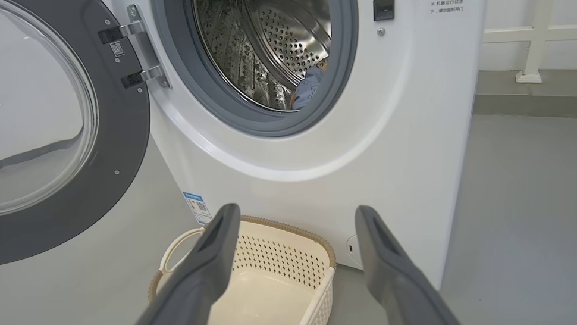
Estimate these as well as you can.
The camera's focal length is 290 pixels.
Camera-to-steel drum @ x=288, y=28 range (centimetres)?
The z-distance from the camera to the steel drum @ x=288, y=28 is 69.0 cm.
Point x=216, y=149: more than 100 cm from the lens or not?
No
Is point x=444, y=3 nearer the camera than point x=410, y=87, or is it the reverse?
Looking at point x=444, y=3 and point x=410, y=87, what sits nearer the lens is point x=444, y=3.
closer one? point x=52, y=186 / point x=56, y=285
Of the two, point x=52, y=186 and point x=56, y=285, the one nearest the camera is point x=52, y=186.
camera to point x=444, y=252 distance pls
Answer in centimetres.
The depth of point x=444, y=252 is 42.6 cm.
